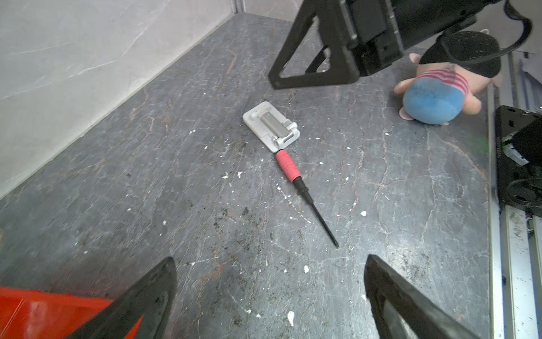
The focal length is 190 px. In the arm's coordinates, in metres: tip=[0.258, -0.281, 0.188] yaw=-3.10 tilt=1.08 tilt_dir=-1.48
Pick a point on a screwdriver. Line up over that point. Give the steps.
Screwdriver: pixel (284, 160)
Going straight down, the gripper lands at: (284, 291)
Gap right in the image ≈ 0.011 m
Gap up in the image ≈ 0.169 m
Image right, in the arm's axes = (cos(yaw), sin(yaw)) = (cos(-3.10), sin(-3.10)) = (-0.999, -0.042)
Image up, in the arm's axes = (-sin(yaw), cos(yaw)) = (0.042, -0.999)
Move = gap right · image right + gap up · image up = 0.011 · (-0.999, -0.042) + 0.169 · (0.042, -0.999) = (-0.004, -0.169) m
New position = tip + move = (0.258, -0.281) + (-0.004, -0.169) = (0.254, -0.450) m
Length of the move = √((-0.004)² + (-0.169)²) = 0.169 m
Lined up before moving (within 0.02 m)? 0.169 ≥ 0.02, so no
